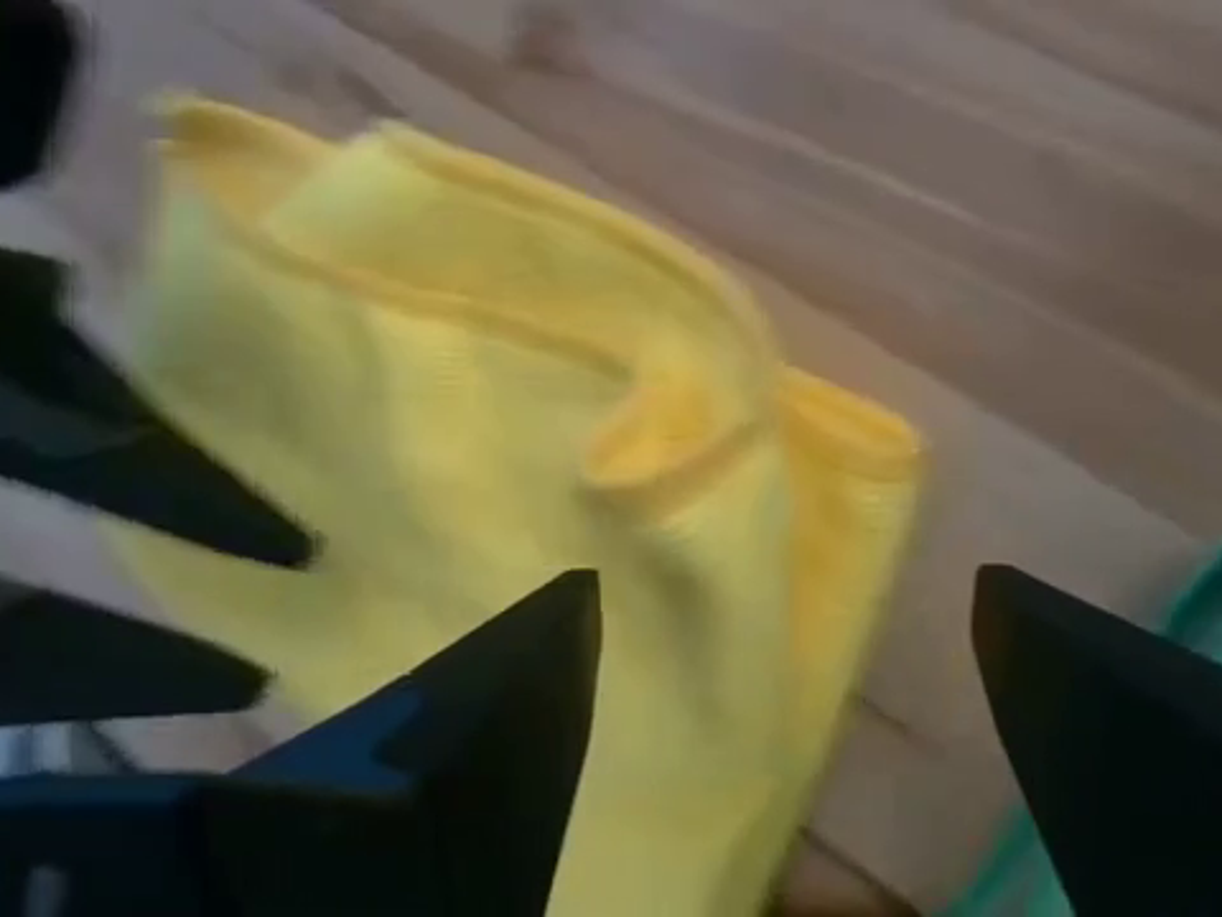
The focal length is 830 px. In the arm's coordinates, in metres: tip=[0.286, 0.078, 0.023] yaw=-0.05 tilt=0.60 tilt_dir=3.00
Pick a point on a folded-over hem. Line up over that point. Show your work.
Folded-over hem: pixel (681, 419)
Going straight down, the gripper lands at: (877, 536)
Gap right in the image ≈ -0.033 m
Gap up in the image ≈ 0.016 m
Image right, in the arm's axes = (cos(yaw), sin(yaw)) = (cos(-0.05), sin(-0.05)) = (0.999, -0.050)
Image up, in the arm's axes = (-sin(yaw), cos(yaw)) = (0.050, 0.999)
Move = gap right × image right + gap up × image up = -0.033 × (0.999, -0.050) + 0.016 × (0.050, 0.999) = (-0.032, 0.018) m
New position = tip + move = (0.286, 0.078) + (-0.032, 0.018) = (0.254, 0.096) m
Distance to move = √((-0.032)² + 0.018²) = 0.037 m
Lined up before the move (within 0.02 m)? 0.037 ≥ 0.02, so no
